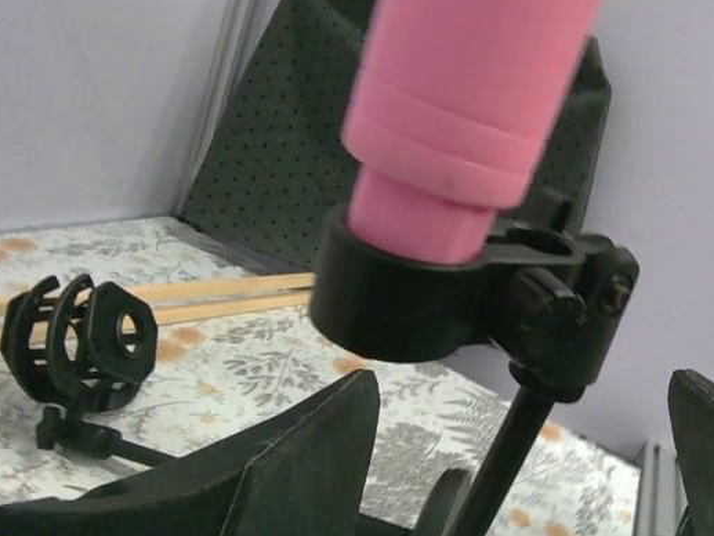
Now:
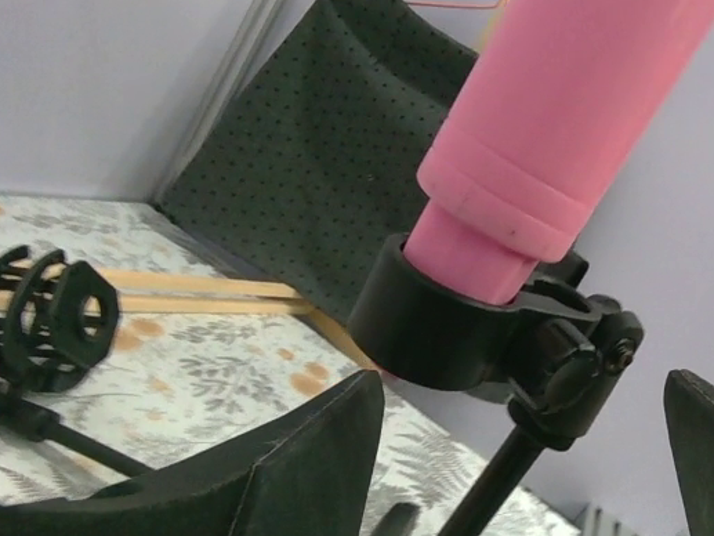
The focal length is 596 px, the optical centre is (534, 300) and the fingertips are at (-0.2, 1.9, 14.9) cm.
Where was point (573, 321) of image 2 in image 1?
[550, 267]
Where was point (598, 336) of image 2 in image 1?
[587, 278]
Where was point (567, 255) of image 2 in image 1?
[530, 197]
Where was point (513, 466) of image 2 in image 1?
[524, 426]
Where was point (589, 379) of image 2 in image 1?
[576, 326]
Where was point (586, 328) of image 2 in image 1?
[567, 272]
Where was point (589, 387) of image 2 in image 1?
[580, 335]
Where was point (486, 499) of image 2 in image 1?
[502, 466]
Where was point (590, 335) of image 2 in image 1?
[574, 278]
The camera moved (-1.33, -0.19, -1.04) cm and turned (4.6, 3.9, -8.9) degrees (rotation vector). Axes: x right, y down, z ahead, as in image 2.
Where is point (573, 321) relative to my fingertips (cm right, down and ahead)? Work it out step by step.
Match in image 1: (550, 267)
Lens distortion: small
Without the rotation = (550, 267) rotated by (-4.6, -3.9, 8.9) degrees = (511, 314)
Shift in x = 511 - 573 = -62 px
Pixels from centre = 511 - 534 = -23 px
Depth = (focal length · move right - pixels from centre · move ahead) / shift = (596 · (-1.33) - (-23) · (-1.04)) / (-62) = (-792.68 - 23.92) / (-62) = -816.6 / (-62) = 13.2 cm
Right of the camera = (x - centre x) · depth / focal length = (573 - 534) · 13.2 / 596 = 0.9 cm
Down from the camera = (y - centre y) · depth / focal length = (321 - 300) · 13.2 / 596 = 0.5 cm
From the fingertips = (right, down, depth) - fingertips = (0.9, 0.5, 13.2) - (-0.2, 1.9, 14.9) = (1.1, -1.4, -1.7) cm
Would closing now pinch that exact spot? no
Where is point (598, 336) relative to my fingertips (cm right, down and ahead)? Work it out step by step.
Match in image 1: (587, 278)
Lens distortion: small
Without the rotation = (587, 278) rotated by (-4.6, -3.9, 8.9) degrees = (546, 331)
Shift in x = 546 - 598 = -52 px
Pixels from centre = 546 - 534 = 12 px
Depth = (focal length · move right - pixels from centre · move ahead) / shift = (596 · (-1.33) - 12 · (-1.04)) / (-52) = (-792.68 - (-12.48)) / (-52) = -780.2 / (-52) = 15.0 cm
Right of the camera = (x - centre x) · depth / focal length = (598 - 534) · 15.0 / 596 = 1.6 cm
Down from the camera = (y - centre y) · depth / focal length = (336 - 300) · 15.0 / 596 = 0.9 cm
From the fingertips = (right, down, depth) - fingertips = (1.6, 0.9, 15.0) - (-0.2, 1.9, 14.9) = (1.8, -1.0, 0.1) cm
Would closing now pinch that exact spot? maybe
